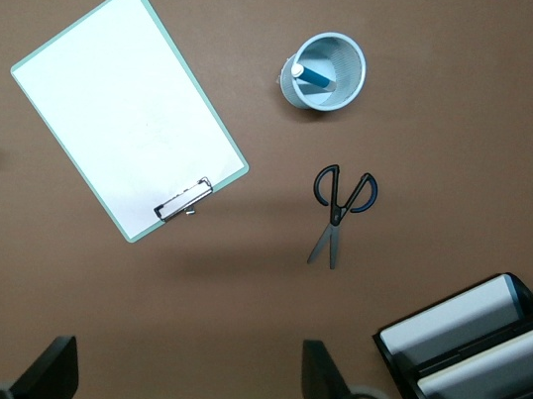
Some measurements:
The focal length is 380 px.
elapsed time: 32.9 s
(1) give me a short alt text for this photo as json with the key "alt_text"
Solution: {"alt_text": "a clipboard, scissors, a cup with a marker in it and a black holder on a brown surface, seen from above"}
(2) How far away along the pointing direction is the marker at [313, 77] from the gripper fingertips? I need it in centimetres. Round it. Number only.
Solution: 34
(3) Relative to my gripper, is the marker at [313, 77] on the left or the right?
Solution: right
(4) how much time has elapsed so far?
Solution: 32.9 seconds have elapsed so far.
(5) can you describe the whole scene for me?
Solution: it's a view looking down at a brown surface with a clipboard holding white paper, a pair of open dark-handled scissors and a light blue cup with a marker-like item inside. a black holder with pale panels sits in the lower right corner. two dark gripper fingers poke in from the bottom edge.
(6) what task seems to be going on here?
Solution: it looks like a robot gripper is positioned over some office supplies, maybe to pick one up or tidy them, though it isn't holding anything yet.
